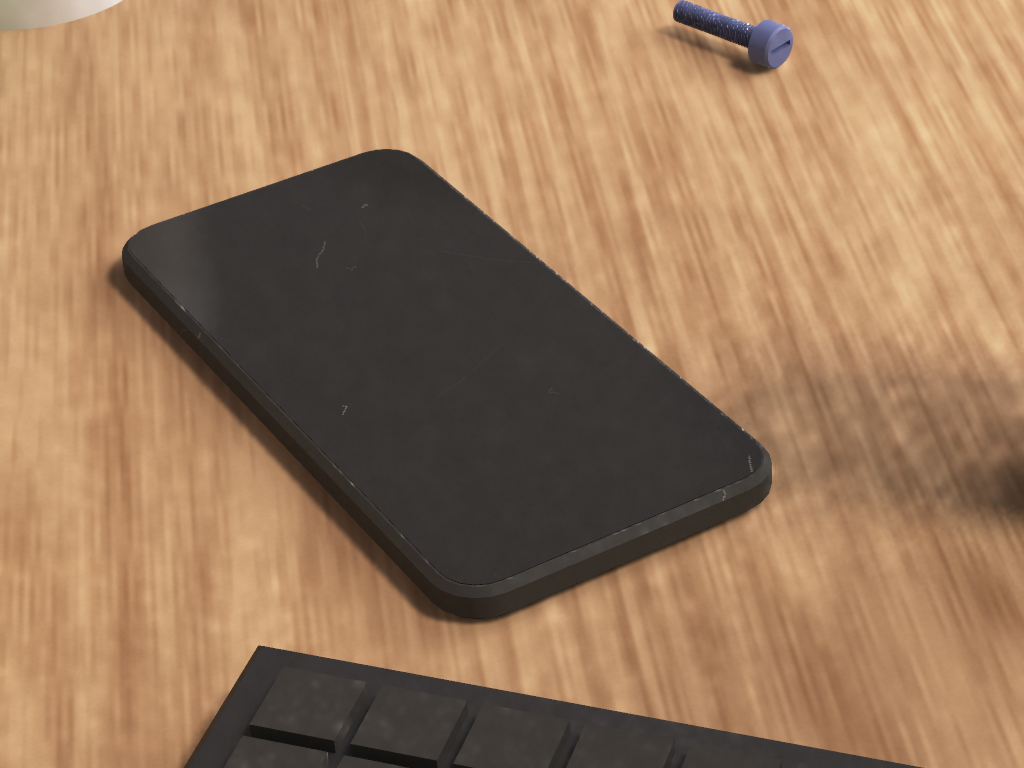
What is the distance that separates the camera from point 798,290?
634 millimetres

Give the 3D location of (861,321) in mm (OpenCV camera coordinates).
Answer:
(77, -14, 623)

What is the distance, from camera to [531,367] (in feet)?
1.969

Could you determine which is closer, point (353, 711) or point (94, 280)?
point (353, 711)

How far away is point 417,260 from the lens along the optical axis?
63.7cm

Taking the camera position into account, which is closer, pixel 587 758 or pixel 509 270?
pixel 587 758

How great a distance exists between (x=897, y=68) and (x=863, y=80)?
0.011 meters

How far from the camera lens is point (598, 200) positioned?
26.36 inches

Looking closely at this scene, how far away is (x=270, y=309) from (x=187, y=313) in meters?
0.018

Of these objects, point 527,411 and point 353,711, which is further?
point 527,411

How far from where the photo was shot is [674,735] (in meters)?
0.496

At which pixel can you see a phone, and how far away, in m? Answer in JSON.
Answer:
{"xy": [444, 381], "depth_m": 0.597}

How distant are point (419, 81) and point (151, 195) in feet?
0.265

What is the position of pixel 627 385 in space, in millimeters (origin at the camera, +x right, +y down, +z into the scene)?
(24, 0, 593)

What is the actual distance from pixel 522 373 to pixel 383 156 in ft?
0.321

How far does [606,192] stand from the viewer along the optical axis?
67.2 centimetres

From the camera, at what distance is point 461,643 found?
1.773 ft

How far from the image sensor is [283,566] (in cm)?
56.2
